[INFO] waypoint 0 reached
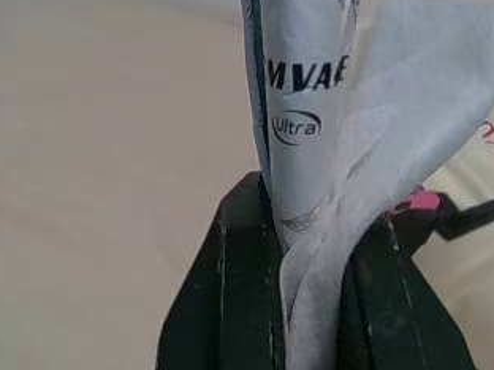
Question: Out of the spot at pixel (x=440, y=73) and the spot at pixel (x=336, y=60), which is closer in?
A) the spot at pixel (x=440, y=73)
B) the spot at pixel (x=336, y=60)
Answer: B

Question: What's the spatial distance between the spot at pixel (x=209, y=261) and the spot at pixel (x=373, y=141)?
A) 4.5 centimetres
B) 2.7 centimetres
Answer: B

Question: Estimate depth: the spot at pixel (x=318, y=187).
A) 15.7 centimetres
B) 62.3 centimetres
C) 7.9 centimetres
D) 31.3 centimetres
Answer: C

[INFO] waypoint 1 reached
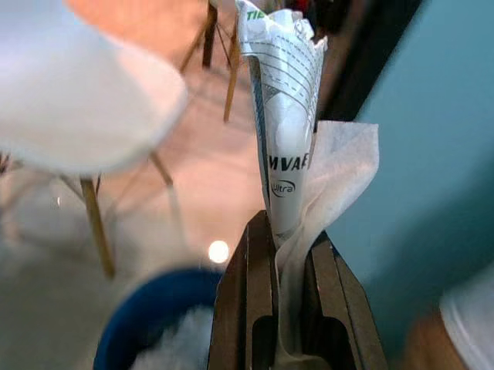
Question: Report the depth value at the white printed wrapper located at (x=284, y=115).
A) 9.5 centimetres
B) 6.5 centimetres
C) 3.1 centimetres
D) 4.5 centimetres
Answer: B

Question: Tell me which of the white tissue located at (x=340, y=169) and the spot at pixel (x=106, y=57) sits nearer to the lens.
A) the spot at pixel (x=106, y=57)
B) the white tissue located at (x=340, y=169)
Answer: B

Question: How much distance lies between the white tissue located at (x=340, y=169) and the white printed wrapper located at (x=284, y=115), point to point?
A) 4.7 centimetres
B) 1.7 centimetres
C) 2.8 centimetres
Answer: C

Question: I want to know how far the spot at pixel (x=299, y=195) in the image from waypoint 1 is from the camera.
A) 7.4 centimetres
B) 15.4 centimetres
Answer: A

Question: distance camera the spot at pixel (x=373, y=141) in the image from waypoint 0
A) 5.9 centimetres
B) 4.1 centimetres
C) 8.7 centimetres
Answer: C

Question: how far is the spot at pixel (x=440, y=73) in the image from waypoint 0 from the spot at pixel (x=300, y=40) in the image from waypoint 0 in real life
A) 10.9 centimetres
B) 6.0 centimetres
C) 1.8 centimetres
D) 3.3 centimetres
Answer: D

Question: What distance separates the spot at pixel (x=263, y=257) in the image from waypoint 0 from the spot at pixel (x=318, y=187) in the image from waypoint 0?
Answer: 1.1 centimetres

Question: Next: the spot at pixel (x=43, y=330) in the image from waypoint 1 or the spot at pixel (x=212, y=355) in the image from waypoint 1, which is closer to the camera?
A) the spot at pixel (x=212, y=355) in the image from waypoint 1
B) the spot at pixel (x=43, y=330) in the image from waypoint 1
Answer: A

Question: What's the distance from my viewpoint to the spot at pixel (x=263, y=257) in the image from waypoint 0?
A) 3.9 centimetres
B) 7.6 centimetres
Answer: B

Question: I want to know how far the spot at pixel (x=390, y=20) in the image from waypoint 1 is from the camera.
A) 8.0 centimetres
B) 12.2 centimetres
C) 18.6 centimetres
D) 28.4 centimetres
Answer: D

